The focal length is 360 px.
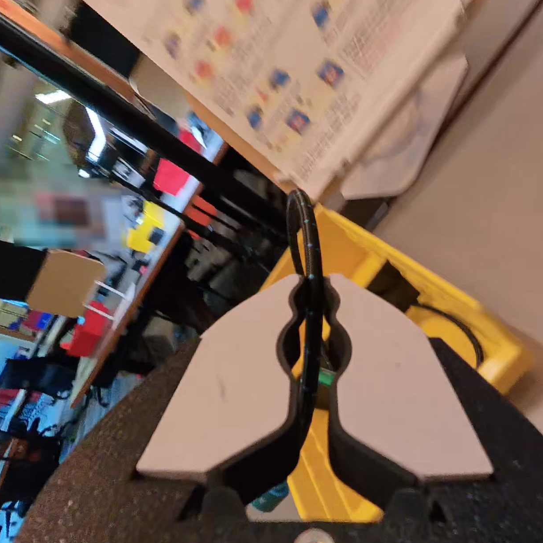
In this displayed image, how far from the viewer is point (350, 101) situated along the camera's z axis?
445 millimetres

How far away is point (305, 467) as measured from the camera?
12.31 inches

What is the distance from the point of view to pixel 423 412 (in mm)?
68

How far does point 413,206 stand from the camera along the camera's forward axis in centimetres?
47.3

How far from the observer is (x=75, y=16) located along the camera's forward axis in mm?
1311

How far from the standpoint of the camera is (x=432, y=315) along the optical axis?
363 mm

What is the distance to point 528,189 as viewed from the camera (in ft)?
1.12

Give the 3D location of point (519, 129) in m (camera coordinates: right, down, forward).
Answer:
(0.280, -0.157, 0.386)

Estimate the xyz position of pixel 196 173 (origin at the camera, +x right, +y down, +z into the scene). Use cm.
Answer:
(-15.2, -20.0, 82.3)

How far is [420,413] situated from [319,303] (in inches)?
2.46

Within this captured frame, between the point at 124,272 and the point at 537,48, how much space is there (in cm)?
211.4

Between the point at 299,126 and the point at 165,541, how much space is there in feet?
1.55

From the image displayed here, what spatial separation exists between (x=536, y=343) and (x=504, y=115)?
0.29 metres

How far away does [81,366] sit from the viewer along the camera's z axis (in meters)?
2.30

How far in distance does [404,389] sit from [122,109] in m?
0.82

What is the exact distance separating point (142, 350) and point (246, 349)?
9.286 ft

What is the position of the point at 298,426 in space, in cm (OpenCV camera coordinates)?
(0.6, 3.4, 7.3)

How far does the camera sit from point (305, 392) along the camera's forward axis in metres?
0.12
